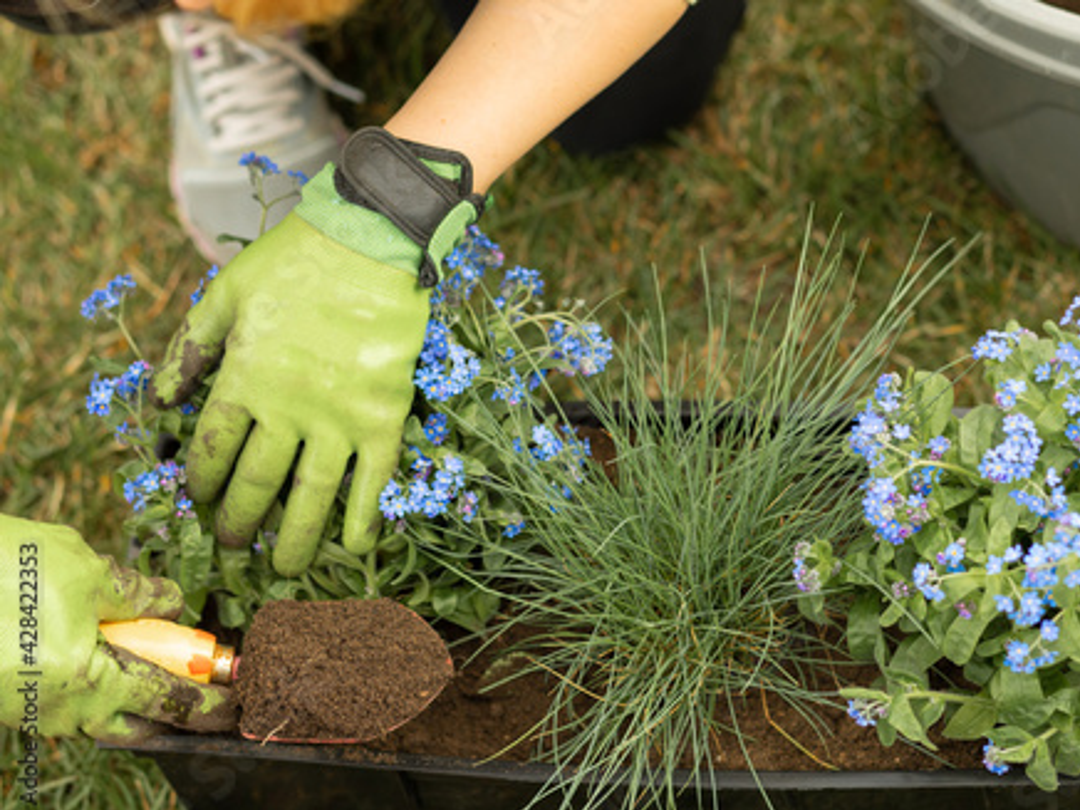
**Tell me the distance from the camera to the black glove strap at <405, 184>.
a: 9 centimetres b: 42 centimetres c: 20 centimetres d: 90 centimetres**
d: 90 centimetres

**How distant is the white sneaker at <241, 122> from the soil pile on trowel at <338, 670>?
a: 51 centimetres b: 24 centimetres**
a: 51 centimetres

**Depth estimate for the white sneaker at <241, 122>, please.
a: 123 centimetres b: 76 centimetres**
a: 123 centimetres

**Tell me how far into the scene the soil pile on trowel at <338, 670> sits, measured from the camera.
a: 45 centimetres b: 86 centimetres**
b: 86 centimetres

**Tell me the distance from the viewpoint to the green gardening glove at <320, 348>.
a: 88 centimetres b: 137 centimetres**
a: 88 centimetres

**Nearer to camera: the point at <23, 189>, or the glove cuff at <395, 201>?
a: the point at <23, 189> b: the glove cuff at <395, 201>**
b: the glove cuff at <395, 201>

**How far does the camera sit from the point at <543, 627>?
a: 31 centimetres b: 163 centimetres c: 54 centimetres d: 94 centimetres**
d: 94 centimetres

